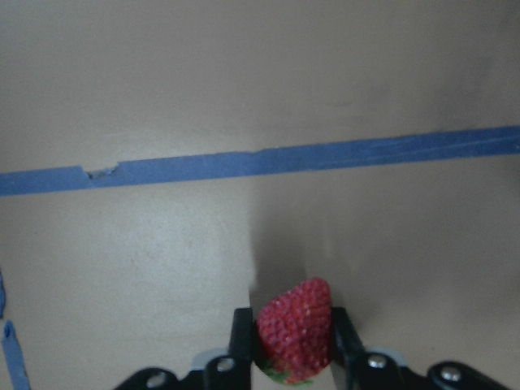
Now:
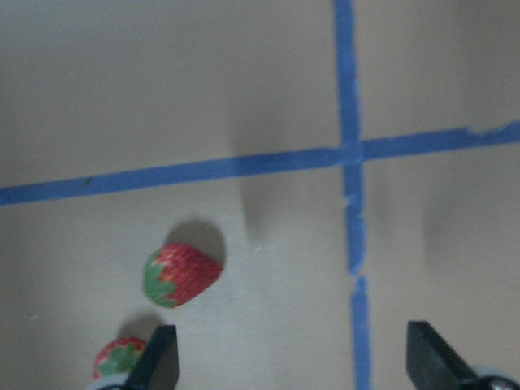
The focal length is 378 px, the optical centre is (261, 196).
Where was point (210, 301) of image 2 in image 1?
out of view
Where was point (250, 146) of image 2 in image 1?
out of view
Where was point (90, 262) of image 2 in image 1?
out of view
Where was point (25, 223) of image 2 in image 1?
out of view
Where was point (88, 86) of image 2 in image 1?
out of view
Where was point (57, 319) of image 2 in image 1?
out of view
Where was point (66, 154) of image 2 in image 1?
out of view
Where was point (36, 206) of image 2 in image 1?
out of view
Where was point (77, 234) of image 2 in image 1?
out of view
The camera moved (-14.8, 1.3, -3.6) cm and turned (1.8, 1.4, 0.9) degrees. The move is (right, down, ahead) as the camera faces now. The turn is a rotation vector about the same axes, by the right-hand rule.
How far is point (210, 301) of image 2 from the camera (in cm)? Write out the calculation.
Same point in image 1: out of view, so can't triangulate
Estimated depth ≈ 21.4 cm
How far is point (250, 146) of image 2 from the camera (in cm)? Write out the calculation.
Same point in image 1: out of view, so can't triangulate
Estimated depth ≈ 19.6 cm
